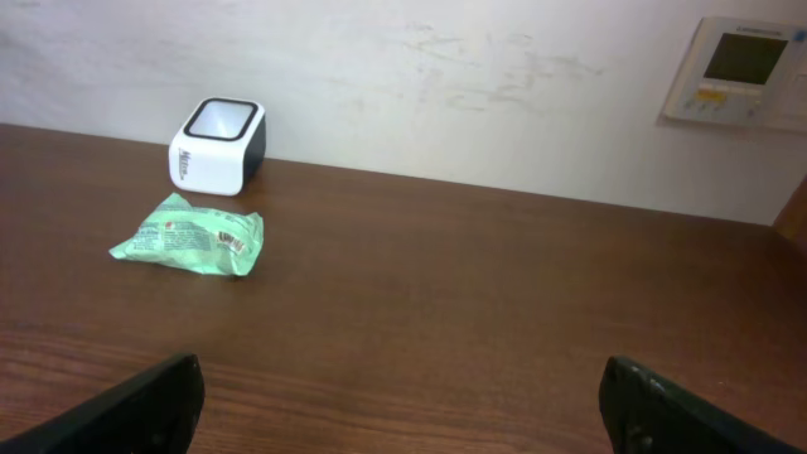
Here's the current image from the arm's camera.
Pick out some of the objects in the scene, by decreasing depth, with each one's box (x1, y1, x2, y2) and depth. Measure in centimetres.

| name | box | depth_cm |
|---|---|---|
| white wall thermostat | [663, 18, 807, 131] | 51.3 |
| white wall thermostat | [169, 98, 266, 195] | 48.6 |
| green plastic packet | [110, 193, 264, 276] | 35.3 |

